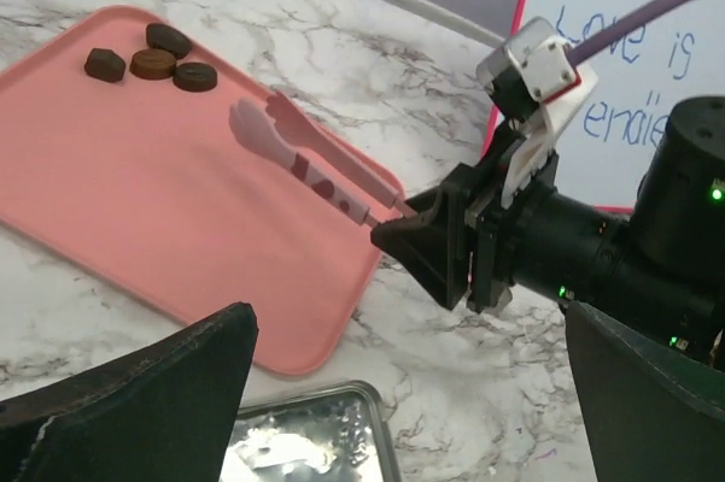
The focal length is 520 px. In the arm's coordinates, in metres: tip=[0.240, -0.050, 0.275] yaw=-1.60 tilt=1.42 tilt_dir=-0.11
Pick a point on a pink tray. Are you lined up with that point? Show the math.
Pink tray: at (104, 165)
Going straight down, the gripper lands at: (242, 450)
Gap right in the picture ≈ -0.135 m
Gap up in the picture ≈ 0.191 m
Picture right, in the arm's axes = (cos(yaw), sin(yaw)) = (cos(-1.60), sin(-1.60)) = (-0.029, -1.000)
Picture up, in the arm's axes = (-sin(yaw), cos(yaw)) = (1.000, -0.029)
Move = gap right × picture right + gap up × picture up = -0.135 × (-0.029, -1.000) + 0.191 × (1.000, -0.029) = (0.195, 0.129) m
New position = tip + move = (0.240, -0.050) + (0.195, 0.129) = (0.435, 0.079) m
Length of the move = √(0.195² + 0.129²) = 0.234 m
Lined up (within 0.02 m)? 0.234 ≥ 0.02, so no
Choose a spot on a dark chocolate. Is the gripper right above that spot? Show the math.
Dark chocolate: at (104, 65)
Going straight down, the gripper lands at: (242, 450)
Gap right in the picture ≈ -0.156 m
Gap up in the picture ≈ 0.269 m
Picture right, in the arm's axes = (cos(yaw), sin(yaw)) = (cos(-1.60), sin(-1.60)) = (-0.029, -1.000)
Picture up, in the arm's axes = (-sin(yaw), cos(yaw)) = (1.000, -0.029)
Move = gap right × picture right + gap up × picture up = -0.156 × (-0.029, -1.000) + 0.269 × (1.000, -0.029) = (0.274, 0.148) m
New position = tip + move = (0.240, -0.050) + (0.274, 0.148) = (0.514, 0.098) m
Length of the move = √(0.274² + 0.148²) = 0.311 m
Lined up (within 0.02 m)? 0.311 ≥ 0.02, so no
